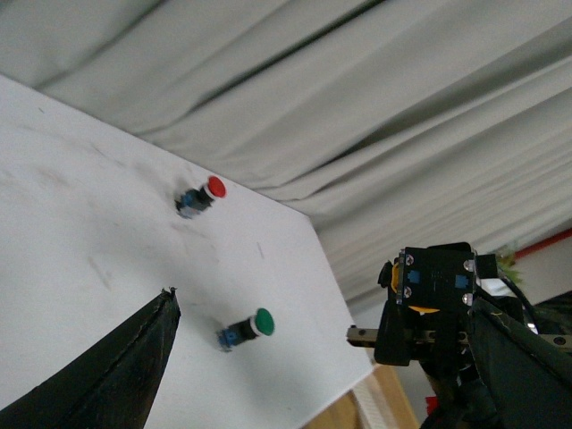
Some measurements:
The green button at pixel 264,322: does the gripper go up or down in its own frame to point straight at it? Move the gripper down.
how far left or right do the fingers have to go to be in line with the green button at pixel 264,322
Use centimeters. Something like 4cm left.
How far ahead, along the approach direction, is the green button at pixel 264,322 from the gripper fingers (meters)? About 0.27m along the axis.
